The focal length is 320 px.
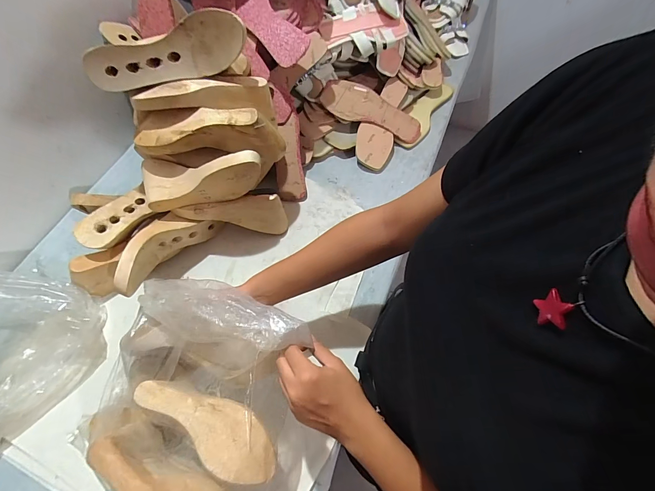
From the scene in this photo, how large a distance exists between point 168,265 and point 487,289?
592mm

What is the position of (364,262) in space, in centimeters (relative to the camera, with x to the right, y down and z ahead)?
(5.0, 2.3, 43.8)

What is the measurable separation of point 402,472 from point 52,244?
0.751m

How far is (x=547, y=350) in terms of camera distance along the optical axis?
16.6 cm

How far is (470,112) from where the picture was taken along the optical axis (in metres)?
1.728

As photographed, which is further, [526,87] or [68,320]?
[526,87]

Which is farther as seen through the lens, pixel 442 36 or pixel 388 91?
pixel 442 36

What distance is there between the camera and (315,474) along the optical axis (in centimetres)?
45.7

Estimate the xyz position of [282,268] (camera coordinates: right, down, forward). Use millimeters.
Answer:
(-63, 33, 452)

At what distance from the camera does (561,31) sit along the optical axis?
1.531 m

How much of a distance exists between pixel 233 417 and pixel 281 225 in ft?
1.123

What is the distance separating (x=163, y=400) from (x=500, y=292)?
423mm

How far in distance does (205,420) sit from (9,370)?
1.227ft

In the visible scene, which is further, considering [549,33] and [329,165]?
[549,33]

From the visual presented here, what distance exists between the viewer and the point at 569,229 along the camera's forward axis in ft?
0.570

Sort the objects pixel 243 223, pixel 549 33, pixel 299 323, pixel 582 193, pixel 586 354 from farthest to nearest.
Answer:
pixel 549 33, pixel 243 223, pixel 299 323, pixel 582 193, pixel 586 354

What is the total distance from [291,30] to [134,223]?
17.68 inches

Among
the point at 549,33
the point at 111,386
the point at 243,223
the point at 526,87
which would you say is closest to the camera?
the point at 111,386

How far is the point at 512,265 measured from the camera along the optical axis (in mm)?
192

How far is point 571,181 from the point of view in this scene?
18.5 centimetres

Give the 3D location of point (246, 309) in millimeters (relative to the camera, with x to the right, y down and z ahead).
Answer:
(-92, 72, 364)

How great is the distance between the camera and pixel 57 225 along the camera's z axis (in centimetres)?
66.5

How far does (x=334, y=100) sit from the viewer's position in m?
0.720
